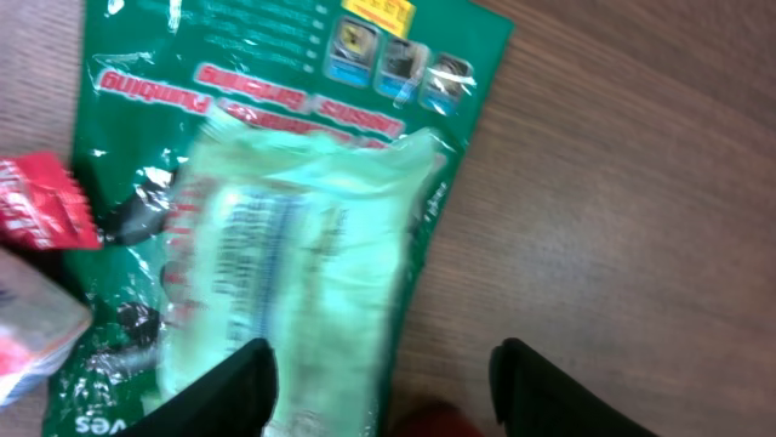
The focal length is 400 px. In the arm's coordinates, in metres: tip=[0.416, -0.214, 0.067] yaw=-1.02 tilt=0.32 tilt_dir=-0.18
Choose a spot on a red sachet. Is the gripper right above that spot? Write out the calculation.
Red sachet: pixel (46, 222)
Spot straight below the gripper: (356, 282)
Gap right in the picture ≈ -0.097 m
Gap up in the picture ≈ 0.026 m
Picture right, in the arm's axes = (cos(yaw), sin(yaw)) = (cos(-1.02), sin(-1.02)) = (0.523, -0.852)
Picture up, in the arm's axes = (-sin(yaw), cos(yaw)) = (0.852, 0.523)
Move = gap right · picture right + gap up · picture up = -0.097 · (0.523, -0.852) + 0.026 · (0.852, 0.523) = (-0.029, 0.096) m
New position = tip + move = (0.416, -0.214) + (-0.029, 0.096) = (0.387, -0.118) m
Length of the move = √((-0.029)² + 0.096²) = 0.100 m
Lined up (within 0.02 m)? 0.100 ≥ 0.02, so no
